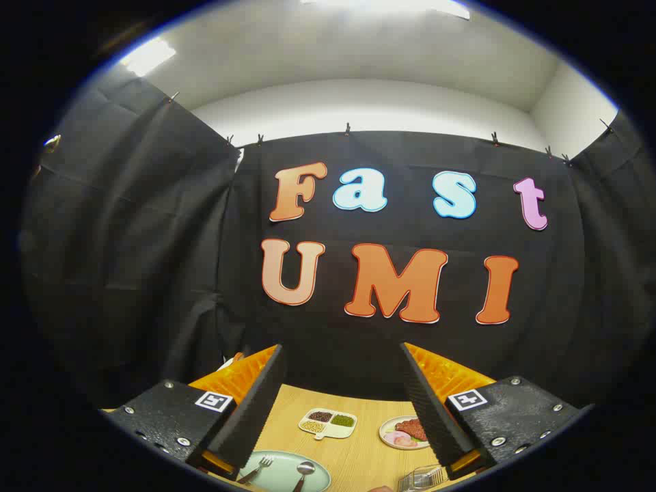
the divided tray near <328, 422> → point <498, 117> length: 175.9 centimetres
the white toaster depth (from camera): white toaster not found
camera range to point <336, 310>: 84.2 centimetres
